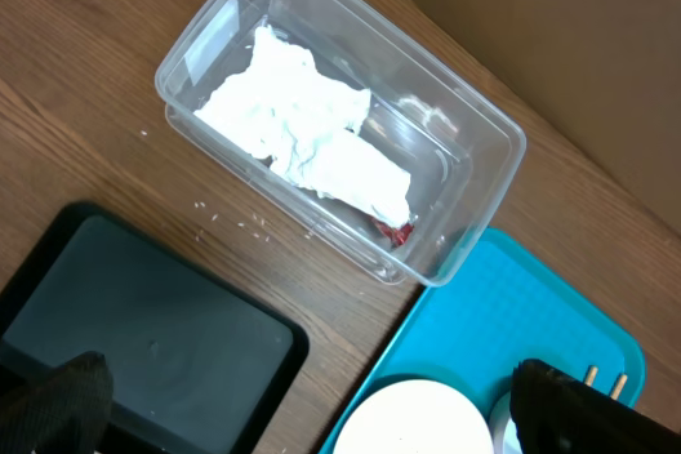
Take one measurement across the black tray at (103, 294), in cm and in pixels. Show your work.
True size ≈ 28.5 cm
Edge pixels: (11, 282), (262, 429)
Size in pixels = √((262 − 11)² + (429 − 282)²) = 291 px
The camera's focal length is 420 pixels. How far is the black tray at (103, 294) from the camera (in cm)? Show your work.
Distance = focal length × true size / size in pixels = 420 × 28.5 / 291 = 41.1 cm
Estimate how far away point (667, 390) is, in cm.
54.5
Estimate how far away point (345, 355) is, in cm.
46.2
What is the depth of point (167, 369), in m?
0.420
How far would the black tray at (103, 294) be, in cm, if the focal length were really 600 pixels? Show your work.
Distance = focal length × true size / size in pixels = 600 × 28.5 / 291 = 58.8 cm
